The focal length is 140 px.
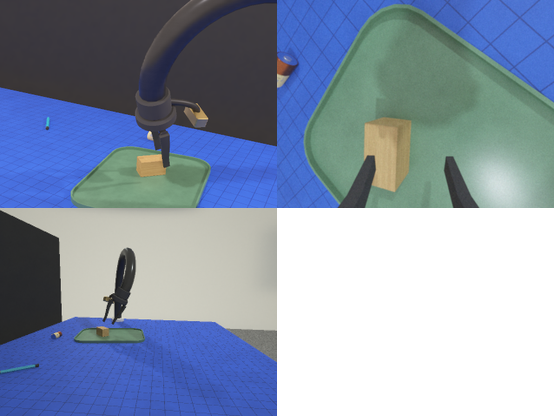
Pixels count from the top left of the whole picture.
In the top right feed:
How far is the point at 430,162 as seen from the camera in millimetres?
158

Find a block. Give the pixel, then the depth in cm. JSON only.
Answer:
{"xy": [388, 150], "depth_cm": 13.1}

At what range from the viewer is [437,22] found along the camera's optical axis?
13.9 cm

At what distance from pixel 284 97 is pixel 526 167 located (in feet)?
1.102

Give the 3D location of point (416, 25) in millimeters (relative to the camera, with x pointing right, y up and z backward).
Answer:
(1, 83, -153)

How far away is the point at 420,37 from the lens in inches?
6.00

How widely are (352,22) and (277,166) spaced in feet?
0.910

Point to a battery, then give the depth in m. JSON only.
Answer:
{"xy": [281, 68], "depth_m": 0.200}

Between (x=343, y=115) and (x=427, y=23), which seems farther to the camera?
(x=343, y=115)

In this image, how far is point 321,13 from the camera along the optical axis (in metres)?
0.197

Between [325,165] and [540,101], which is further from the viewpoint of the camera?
[325,165]

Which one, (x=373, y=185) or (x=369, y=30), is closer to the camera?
(x=373, y=185)

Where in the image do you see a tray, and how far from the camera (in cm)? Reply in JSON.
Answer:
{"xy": [443, 117], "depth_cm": 15.0}

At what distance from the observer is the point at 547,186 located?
0.413 ft

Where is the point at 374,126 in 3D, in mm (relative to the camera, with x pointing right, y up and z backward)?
(-38, -21, -134)

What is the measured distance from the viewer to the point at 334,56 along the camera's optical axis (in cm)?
19.5

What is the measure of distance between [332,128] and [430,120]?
0.141m

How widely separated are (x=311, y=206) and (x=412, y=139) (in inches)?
8.51

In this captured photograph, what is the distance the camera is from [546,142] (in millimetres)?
124

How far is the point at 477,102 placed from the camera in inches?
5.49
